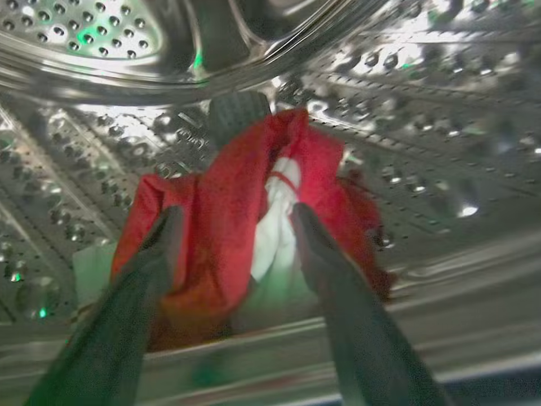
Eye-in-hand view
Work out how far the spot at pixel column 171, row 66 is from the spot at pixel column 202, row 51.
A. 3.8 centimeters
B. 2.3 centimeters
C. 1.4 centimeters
A
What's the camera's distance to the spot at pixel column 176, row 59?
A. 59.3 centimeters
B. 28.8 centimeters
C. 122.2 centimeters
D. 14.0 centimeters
B
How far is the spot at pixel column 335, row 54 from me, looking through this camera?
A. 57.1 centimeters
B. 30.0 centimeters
B
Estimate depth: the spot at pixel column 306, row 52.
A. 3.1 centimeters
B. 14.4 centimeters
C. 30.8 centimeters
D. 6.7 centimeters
C
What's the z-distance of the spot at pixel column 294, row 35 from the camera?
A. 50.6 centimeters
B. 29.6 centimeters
B
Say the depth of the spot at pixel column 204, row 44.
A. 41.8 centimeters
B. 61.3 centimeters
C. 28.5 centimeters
C
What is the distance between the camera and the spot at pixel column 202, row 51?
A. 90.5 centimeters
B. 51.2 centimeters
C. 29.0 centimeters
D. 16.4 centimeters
C
